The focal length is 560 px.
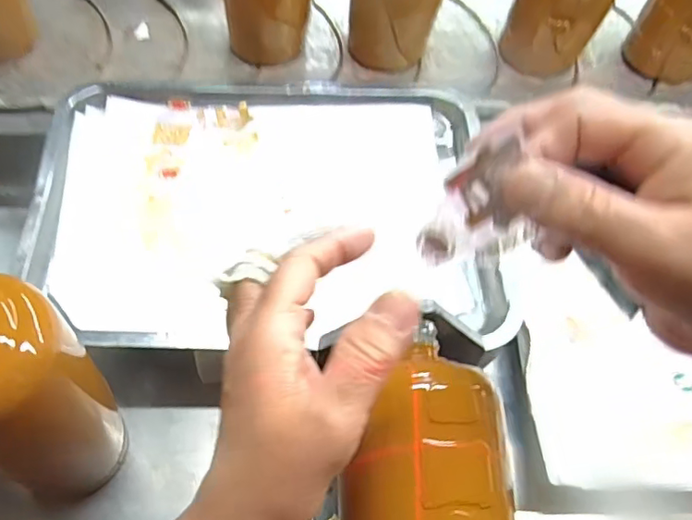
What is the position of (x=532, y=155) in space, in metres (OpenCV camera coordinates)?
(0.069, -0.037, 0.238)

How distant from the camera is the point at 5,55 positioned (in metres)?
0.54

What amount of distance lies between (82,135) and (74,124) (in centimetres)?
1.3

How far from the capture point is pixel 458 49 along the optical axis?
615 mm

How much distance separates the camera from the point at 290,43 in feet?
1.87

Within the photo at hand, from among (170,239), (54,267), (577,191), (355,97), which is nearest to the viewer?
(577,191)

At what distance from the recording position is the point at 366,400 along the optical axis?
19.8 centimetres

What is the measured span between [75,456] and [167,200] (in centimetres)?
20.8

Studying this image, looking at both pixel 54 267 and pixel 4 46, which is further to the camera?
pixel 4 46

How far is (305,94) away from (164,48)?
7.01 inches

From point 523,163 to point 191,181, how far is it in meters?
0.29

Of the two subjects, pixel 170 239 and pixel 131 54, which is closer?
pixel 170 239

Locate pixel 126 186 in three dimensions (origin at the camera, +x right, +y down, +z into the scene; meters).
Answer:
(-0.175, -0.056, 0.438)

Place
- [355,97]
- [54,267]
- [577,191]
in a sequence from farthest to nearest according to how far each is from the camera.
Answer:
[355,97]
[54,267]
[577,191]

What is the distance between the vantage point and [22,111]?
504mm

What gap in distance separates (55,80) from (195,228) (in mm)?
245

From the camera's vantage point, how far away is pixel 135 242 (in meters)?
0.41

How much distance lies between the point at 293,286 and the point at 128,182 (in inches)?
10.62

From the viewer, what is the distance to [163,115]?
48.7cm

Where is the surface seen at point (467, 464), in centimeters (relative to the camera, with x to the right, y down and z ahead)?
(5.4, 9.3, 25.4)

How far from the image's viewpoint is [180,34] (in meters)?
0.60

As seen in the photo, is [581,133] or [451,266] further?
[451,266]

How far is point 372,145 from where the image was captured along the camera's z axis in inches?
19.11
